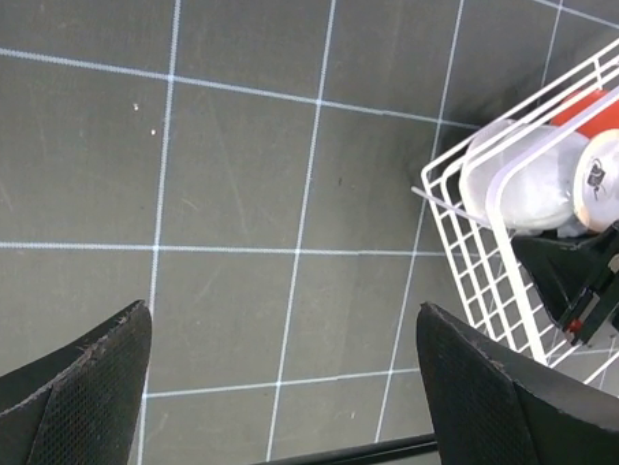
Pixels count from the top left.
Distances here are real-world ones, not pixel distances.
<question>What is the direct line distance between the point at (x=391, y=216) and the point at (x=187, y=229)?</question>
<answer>Straight line: 6.5 inches.</answer>
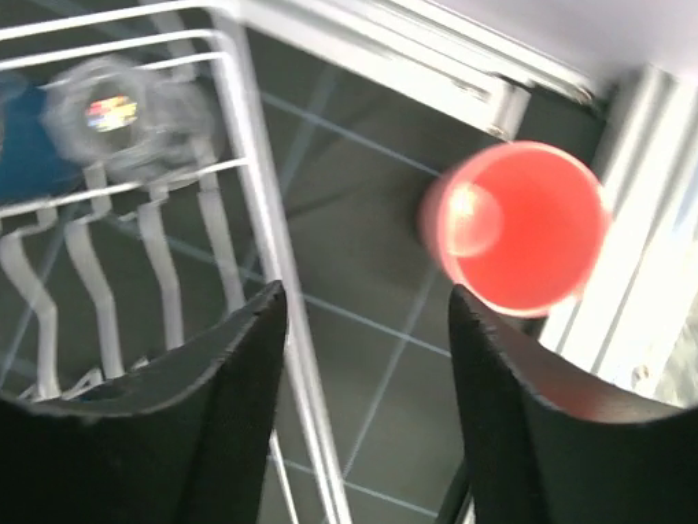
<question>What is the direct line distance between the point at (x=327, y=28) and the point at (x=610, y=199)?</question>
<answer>Straight line: 8.5 inches.</answer>
